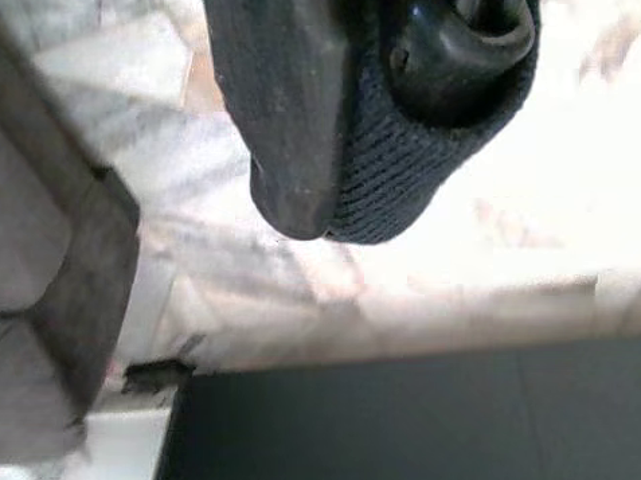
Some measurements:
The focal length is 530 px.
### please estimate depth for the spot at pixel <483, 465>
35.0 in

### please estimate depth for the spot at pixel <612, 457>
33.5 in

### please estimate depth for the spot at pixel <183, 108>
38.1 in

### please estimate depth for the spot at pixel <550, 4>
31.8 in

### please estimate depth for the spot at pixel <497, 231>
44.5 in

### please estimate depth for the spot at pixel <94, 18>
34.2 in

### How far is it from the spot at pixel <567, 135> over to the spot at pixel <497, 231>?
9.8 in

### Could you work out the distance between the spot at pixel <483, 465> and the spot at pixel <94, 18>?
37.8 in

